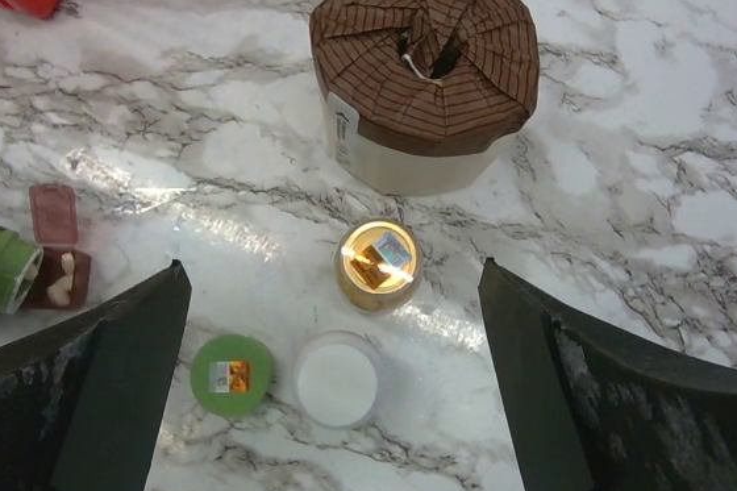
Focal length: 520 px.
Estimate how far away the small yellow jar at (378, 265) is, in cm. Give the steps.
Real span ≈ 4.3 cm
Endpoints: (336, 265), (421, 265)
Span in the image = 421 - 336 = 85 px
Distance = focal length * real span / span in the image = 520 * 4.3 / 85 = 26.3 cm
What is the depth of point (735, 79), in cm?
37.7
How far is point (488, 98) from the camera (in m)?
0.255
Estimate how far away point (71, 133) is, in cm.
36.9
